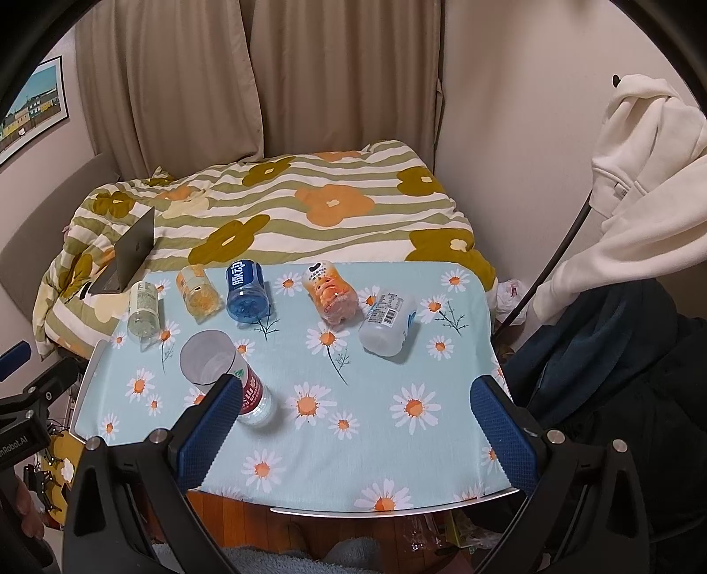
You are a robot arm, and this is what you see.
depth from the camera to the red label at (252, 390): 26.7 cm
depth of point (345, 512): 23.2 cm
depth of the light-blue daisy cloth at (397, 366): 35.7 cm
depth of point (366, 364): 36.1 cm
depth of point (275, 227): 81.8 cm
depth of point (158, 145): 118.0 cm
